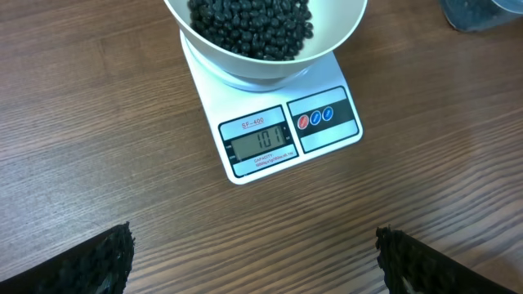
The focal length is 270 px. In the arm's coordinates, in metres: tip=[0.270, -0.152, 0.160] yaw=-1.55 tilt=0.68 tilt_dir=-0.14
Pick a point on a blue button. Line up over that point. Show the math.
Blue button: at (328, 111)
Going straight down, the gripper lands at: (237, 218)
Gap right in the image ≈ 0.089 m
Gap up in the image ≈ 0.110 m
Image right, in the arm's axes = (cos(yaw), sin(yaw)) = (cos(-1.55), sin(-1.55)) = (0.021, -1.000)
Image up, in the arm's axes = (-sin(yaw), cos(yaw)) = (1.000, 0.021)
Move = gap right · image right + gap up · image up = 0.089 · (0.021, -1.000) + 0.110 · (1.000, 0.021) = (0.112, -0.087) m
New position = tip + move = (0.270, -0.152) + (0.112, -0.087) = (0.382, -0.239) m
Length of the move = √(0.112² + (-0.087)²) = 0.142 m
Lined up before the move (within 0.02 m)? 0.142 ≥ 0.02, so no
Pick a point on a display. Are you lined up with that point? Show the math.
Display: at (262, 141)
Going straight down, the gripper lands at: (237, 218)
Gap right in the image ≈ 0.022 m
Gap up in the image ≈ 0.075 m
Image right, in the arm's axes = (cos(yaw), sin(yaw)) = (cos(-1.55), sin(-1.55)) = (0.021, -1.000)
Image up, in the arm's axes = (-sin(yaw), cos(yaw)) = (1.000, 0.021)
Move = gap right · image right + gap up · image up = 0.022 · (0.021, -1.000) + 0.075 · (1.000, 0.021) = (0.075, -0.020) m
New position = tip + move = (0.270, -0.152) + (0.075, -0.020) = (0.345, -0.172) m
Length of the move = √(0.075² + (-0.020)²) = 0.078 m
Lined up (within 0.02 m)? 0.078 ≥ 0.02, so no
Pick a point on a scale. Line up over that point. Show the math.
Scale: at (283, 121)
Going straight down, the gripper lands at: (237, 218)
Gap right in the image ≈ 0.042 m
Gap up in the image ≈ 0.096 m
Image right, in the arm's axes = (cos(yaw), sin(yaw)) = (cos(-1.55), sin(-1.55)) = (0.021, -1.000)
Image up, in the arm's axes = (-sin(yaw), cos(yaw)) = (1.000, 0.021)
Move = gap right · image right + gap up · image up = 0.042 · (0.021, -1.000) + 0.096 · (1.000, 0.021) = (0.097, -0.040) m
New position = tip + move = (0.270, -0.152) + (0.097, -0.040) = (0.367, -0.192) m
Length of the move = √(0.097² + (-0.040)²) = 0.105 m
Lined up before the move (within 0.02 m)? 0.105 ≥ 0.02, so no
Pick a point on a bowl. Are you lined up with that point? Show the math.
Bowl: at (337, 15)
Going straight down, the gripper lands at: (237, 218)
Gap right in the image ≈ 0.083 m
Gap up in the image ≈ 0.185 m
Image right, in the arm's axes = (cos(yaw), sin(yaw)) = (cos(-1.55), sin(-1.55)) = (0.021, -1.000)
Image up, in the arm's axes = (-sin(yaw), cos(yaw)) = (1.000, 0.021)
Move = gap right · image right + gap up · image up = 0.083 · (0.021, -1.000) + 0.185 · (1.000, 0.021) = (0.187, -0.079) m
New position = tip + move = (0.270, -0.152) + (0.187, -0.079) = (0.457, -0.231) m
Length of the move = √(0.187² + (-0.079)²) = 0.203 m
Lined up (within 0.02 m)? 0.203 ≥ 0.02, so no
